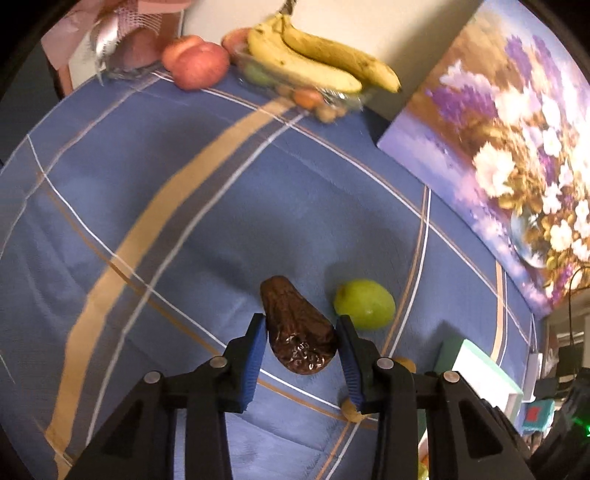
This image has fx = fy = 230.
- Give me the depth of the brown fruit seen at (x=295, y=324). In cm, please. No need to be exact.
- 11 centimeters, roughly.
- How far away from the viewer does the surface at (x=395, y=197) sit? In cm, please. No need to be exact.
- Its depth is about 24 centimeters.
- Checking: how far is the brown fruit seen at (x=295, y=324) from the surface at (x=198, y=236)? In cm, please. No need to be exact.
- Somewhere around 10 centimeters.
